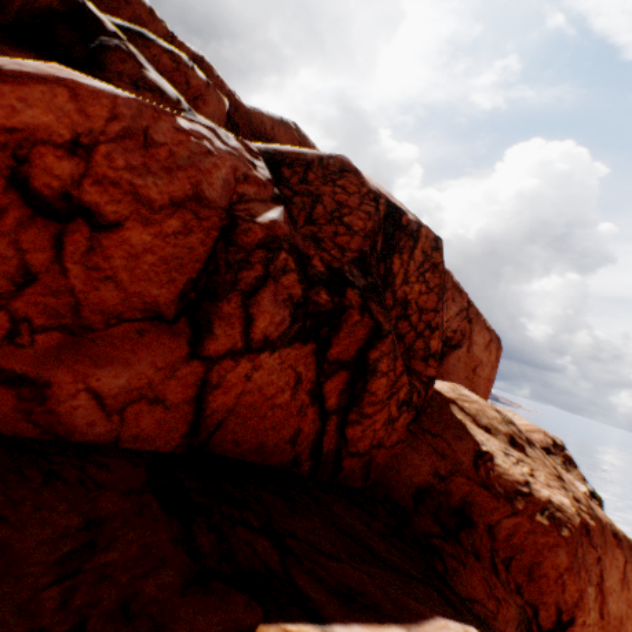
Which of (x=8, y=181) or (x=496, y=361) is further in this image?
(x=496, y=361)

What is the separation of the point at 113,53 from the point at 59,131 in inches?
404

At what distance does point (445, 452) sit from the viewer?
45.1 feet

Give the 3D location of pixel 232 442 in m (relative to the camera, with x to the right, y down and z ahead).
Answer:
(-1.67, 2.42, 8.74)

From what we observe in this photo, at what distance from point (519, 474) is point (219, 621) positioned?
40.3ft

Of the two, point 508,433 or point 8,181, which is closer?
point 8,181

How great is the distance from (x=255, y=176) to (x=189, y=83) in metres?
12.9

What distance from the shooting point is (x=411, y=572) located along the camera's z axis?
859 cm

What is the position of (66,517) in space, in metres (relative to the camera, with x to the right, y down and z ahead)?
(-3.05, 2.42, 5.39)

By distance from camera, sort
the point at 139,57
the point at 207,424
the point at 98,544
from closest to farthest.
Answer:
1. the point at 98,544
2. the point at 207,424
3. the point at 139,57

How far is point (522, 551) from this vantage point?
513 inches

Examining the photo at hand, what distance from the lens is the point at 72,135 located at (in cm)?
630

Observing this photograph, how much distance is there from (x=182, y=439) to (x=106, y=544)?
2682mm

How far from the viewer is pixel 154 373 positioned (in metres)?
7.32

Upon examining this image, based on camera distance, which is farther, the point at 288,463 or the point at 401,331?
the point at 401,331

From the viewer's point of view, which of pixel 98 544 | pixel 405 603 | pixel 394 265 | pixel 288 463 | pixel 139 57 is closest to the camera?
pixel 98 544

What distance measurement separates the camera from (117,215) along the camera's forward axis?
7.08 meters

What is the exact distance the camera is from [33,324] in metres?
6.55

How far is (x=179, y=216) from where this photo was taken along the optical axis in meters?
7.66

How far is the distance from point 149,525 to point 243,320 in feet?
12.2

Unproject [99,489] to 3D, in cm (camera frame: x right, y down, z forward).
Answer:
(-296, 234, 603)

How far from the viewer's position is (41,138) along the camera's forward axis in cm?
606

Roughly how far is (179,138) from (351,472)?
8.71m
